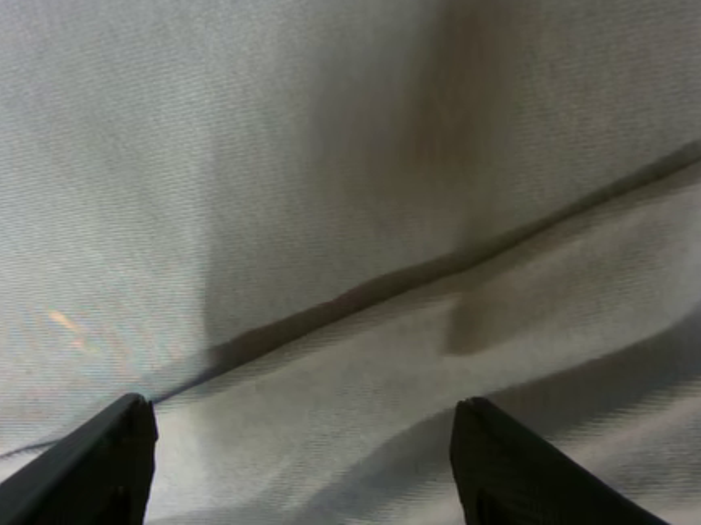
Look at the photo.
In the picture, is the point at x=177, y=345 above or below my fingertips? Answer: above
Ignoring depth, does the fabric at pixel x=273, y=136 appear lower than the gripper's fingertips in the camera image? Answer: no
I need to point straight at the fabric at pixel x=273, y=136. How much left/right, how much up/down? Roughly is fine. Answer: 0 inches left, 2 inches up
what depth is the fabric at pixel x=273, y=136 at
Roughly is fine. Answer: 4 inches
